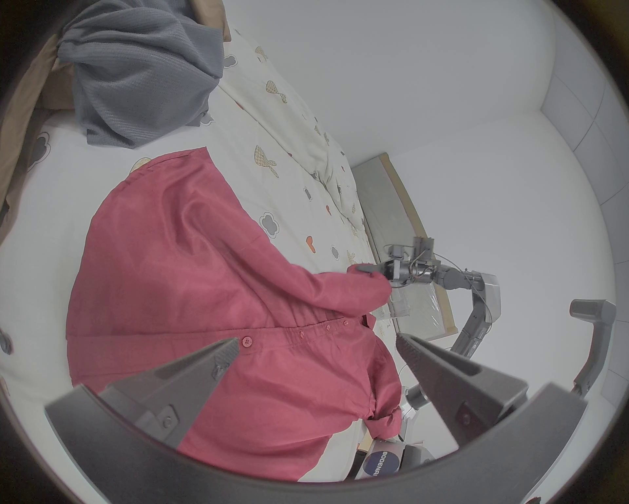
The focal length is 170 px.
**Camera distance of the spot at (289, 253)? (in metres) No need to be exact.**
Depth: 0.31 m.

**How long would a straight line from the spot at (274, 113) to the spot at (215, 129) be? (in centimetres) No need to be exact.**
Roughly 25 cm in a straight line.

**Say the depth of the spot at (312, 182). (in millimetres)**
It's roughly 585 mm from the lens.

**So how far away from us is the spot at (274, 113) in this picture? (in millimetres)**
Around 392 mm.

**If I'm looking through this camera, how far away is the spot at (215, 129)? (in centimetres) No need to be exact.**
I'd estimate 23 cm.

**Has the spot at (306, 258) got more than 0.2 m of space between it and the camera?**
yes

